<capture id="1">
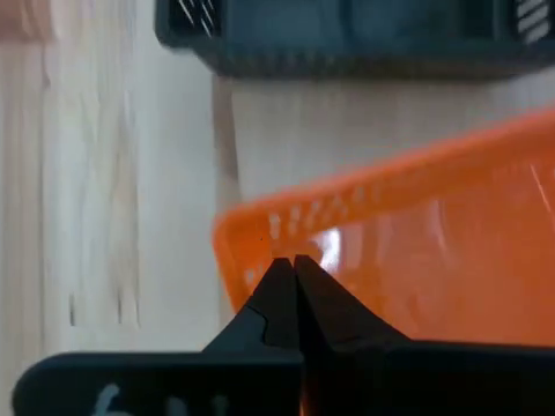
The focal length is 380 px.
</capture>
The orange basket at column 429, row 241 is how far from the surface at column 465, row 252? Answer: 0.8 inches.
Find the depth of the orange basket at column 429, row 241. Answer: 7.6 inches.
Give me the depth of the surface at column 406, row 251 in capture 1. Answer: 7.5 inches.
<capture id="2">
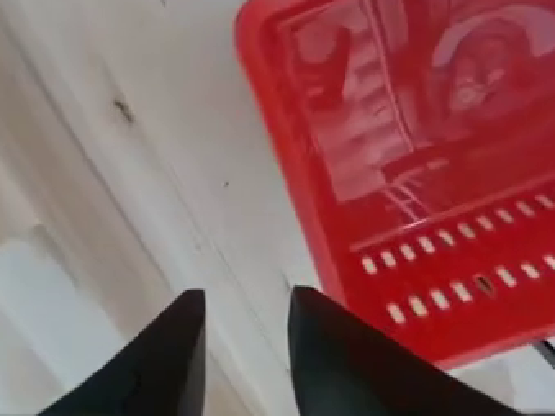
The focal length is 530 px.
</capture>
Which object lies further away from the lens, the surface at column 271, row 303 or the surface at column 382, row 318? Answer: The surface at column 271, row 303.
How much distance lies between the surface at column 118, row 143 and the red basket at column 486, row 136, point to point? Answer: 6.0 inches.
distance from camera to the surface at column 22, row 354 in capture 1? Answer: 7.6 inches.
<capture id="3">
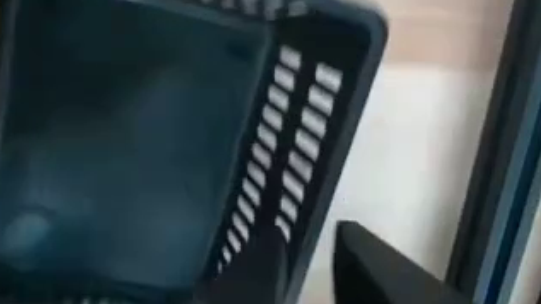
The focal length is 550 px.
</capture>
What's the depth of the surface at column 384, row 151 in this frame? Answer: 8.7 inches.
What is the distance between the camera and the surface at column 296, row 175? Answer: 6.3 inches.
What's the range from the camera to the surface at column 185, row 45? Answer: 6.8 inches.
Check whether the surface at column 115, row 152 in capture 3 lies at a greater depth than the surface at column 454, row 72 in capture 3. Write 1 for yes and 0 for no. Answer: 0
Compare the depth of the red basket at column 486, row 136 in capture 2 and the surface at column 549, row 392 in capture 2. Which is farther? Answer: The surface at column 549, row 392 in capture 2.
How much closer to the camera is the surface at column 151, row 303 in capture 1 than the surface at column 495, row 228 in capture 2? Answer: 1.2 inches.
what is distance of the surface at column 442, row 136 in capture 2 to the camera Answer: 8.9 inches.
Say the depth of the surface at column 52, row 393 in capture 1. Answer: 1.3 inches.
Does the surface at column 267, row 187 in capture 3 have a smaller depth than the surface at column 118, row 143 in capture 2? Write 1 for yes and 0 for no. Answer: 1
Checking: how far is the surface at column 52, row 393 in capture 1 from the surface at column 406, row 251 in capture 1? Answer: 7.1 inches.
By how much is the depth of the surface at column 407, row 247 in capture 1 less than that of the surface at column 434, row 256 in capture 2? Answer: 1.4 inches.
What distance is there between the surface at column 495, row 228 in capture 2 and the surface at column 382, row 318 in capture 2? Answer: 2.5 inches.
